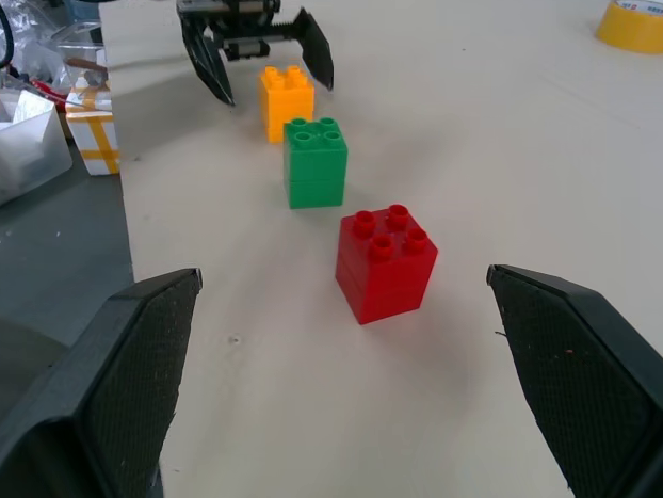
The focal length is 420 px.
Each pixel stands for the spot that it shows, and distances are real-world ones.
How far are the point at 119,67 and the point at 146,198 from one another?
19.9cm

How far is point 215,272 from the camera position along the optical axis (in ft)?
0.674

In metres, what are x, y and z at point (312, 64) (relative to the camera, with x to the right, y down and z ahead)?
(-0.015, -0.150, 0.340)

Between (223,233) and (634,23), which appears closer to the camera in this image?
(223,233)

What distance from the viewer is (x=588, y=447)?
68 mm

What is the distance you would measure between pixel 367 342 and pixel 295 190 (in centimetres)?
9.6

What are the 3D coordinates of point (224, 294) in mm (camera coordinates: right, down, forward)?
(-50, 21, 196)

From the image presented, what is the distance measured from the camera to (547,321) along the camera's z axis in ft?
0.260

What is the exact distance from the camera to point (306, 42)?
13.29 inches

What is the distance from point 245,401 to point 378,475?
0.055m

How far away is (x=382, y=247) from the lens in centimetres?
16.2

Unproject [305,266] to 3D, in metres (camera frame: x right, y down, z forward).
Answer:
(-0.013, 0.008, 0.212)

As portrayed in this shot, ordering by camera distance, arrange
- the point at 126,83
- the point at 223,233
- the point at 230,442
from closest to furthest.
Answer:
the point at 230,442, the point at 223,233, the point at 126,83

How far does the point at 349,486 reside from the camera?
0.457 ft

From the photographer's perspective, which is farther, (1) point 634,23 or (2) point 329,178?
(1) point 634,23

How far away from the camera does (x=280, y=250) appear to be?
0.219m

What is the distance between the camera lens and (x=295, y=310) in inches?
7.55

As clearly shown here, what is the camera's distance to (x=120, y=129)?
29.3cm

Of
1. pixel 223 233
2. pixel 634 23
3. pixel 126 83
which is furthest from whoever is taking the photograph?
pixel 634 23

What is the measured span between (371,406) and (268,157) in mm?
177

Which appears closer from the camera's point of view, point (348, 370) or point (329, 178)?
point (348, 370)

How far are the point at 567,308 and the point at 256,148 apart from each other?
9.50 inches

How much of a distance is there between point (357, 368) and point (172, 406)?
101 mm
